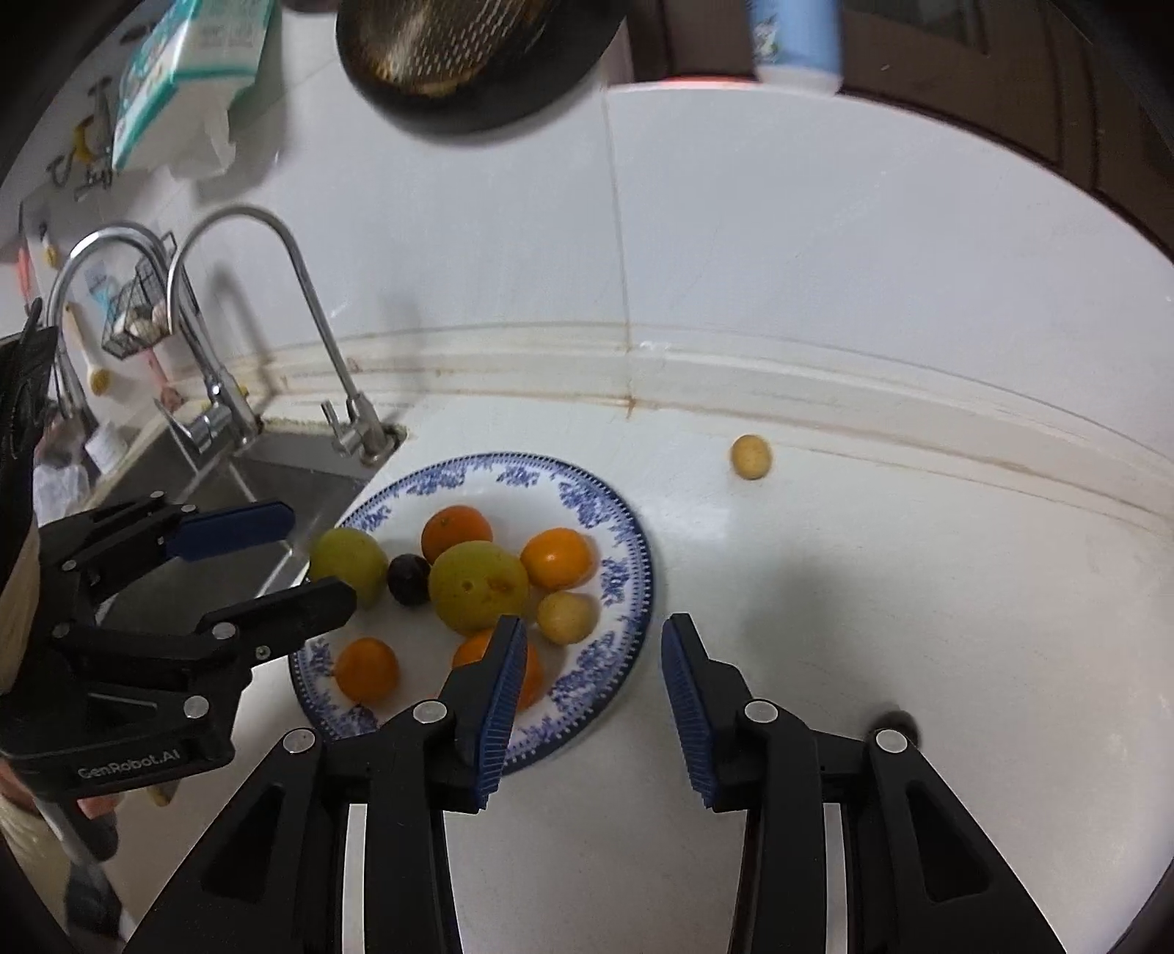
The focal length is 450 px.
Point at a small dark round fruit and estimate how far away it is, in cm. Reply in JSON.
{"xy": [409, 571], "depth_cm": 22.9}
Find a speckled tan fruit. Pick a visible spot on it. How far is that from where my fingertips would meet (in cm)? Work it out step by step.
Where the fingertips would meet: at (597, 628), depth ≈ 12.9 cm
Speckled tan fruit: at (752, 452), depth ≈ 27.2 cm
Ahead = object depth - fingertip depth = 27.2 - 12.9 = 14.3 cm
Right of the fingertips ≈ 9.9 cm
Down from the fingertips ≈ -6.9 cm
Total distance = √(ahead² + right² + down²) = √(14.3² + 9.9² + (-6.9)²) = 18.7 cm
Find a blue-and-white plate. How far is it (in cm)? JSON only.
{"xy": [527, 494], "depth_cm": 28.6}
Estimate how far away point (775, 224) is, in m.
0.234
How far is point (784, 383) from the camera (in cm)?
30.2
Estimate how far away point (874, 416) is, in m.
0.289
